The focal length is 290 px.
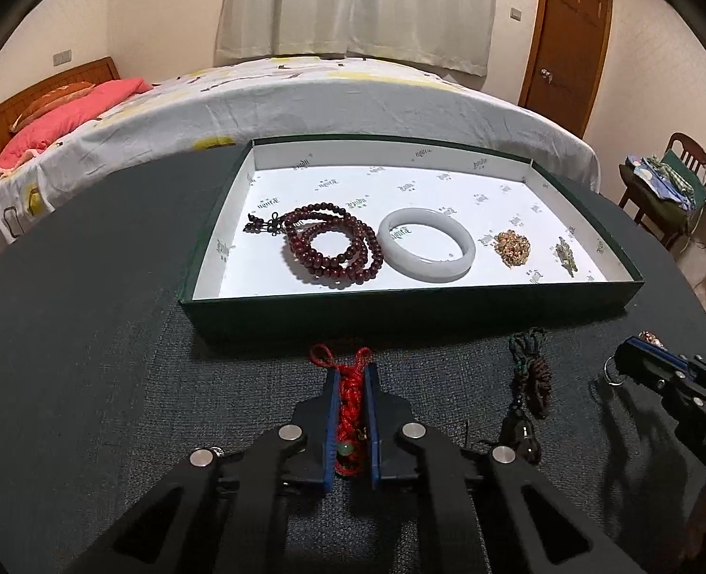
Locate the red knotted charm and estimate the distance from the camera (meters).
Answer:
[349,403], 0.113 meters

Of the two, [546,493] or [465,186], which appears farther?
[465,186]

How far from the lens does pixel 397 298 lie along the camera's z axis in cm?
12.4

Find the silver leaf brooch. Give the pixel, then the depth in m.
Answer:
(566, 256), 0.204 m

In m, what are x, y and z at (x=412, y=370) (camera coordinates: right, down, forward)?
(0.029, 0.040, 0.135)

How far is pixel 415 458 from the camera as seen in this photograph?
6.8 centimetres

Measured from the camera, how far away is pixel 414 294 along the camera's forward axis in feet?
0.403

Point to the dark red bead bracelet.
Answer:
[335, 249]

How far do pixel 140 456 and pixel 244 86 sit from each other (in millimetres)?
530

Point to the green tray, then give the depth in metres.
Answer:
(396, 308), 0.130 metres

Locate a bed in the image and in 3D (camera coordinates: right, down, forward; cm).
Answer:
[325,95], at (-4.4, -31.1, 39.6)

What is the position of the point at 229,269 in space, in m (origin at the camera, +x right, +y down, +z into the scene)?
(-0.078, -0.012, 0.172)

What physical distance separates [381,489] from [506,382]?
10.1 cm

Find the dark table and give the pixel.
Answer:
(89, 365)

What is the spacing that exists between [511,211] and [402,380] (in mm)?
217

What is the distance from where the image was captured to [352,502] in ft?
0.300

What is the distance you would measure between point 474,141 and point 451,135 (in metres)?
0.046

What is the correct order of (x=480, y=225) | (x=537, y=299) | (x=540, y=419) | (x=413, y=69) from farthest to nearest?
(x=413, y=69) → (x=480, y=225) → (x=537, y=299) → (x=540, y=419)

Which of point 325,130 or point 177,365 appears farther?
point 325,130

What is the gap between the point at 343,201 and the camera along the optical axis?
0.233 meters

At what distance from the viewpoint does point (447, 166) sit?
11.54 inches

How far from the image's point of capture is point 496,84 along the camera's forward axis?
148.1 centimetres

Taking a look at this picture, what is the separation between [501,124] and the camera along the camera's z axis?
428 mm
